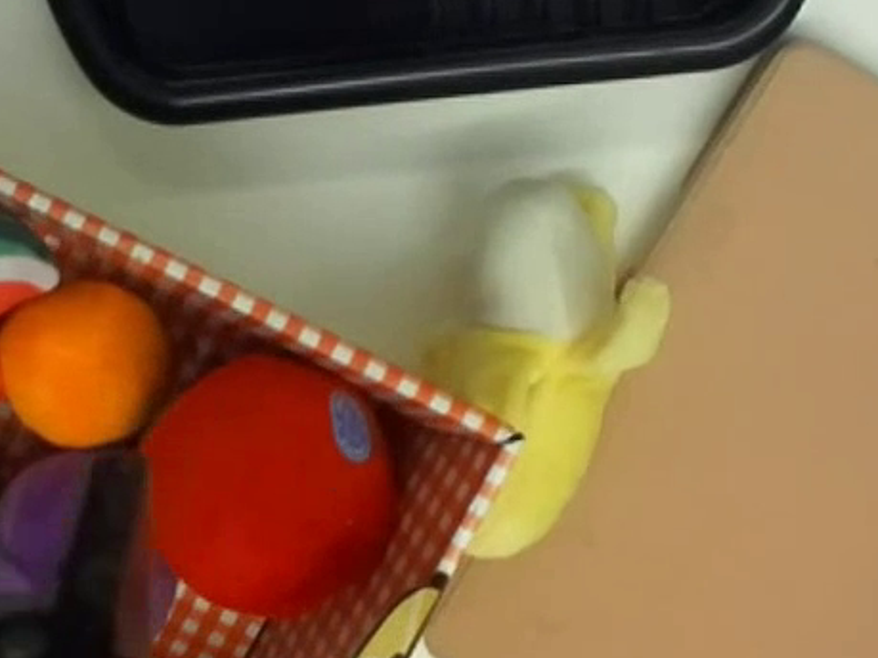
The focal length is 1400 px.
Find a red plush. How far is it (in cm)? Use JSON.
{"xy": [274, 484], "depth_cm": 41.1}
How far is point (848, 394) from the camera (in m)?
0.489
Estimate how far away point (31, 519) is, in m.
0.447
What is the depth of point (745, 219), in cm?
47.7
